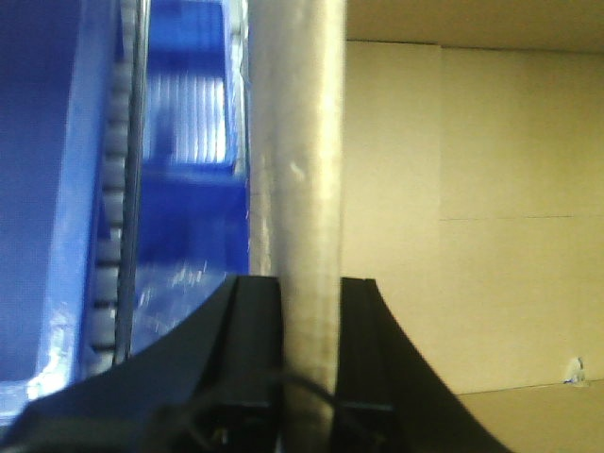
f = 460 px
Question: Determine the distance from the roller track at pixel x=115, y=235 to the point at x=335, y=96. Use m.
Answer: 0.385 metres

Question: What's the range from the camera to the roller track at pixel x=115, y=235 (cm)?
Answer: 43.6 centimetres

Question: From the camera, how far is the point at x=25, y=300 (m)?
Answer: 0.381 metres

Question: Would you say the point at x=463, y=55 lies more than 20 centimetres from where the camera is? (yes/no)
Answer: yes

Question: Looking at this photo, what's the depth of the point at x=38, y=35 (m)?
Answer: 0.459 metres

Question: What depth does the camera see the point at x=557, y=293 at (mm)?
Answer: 365 millimetres

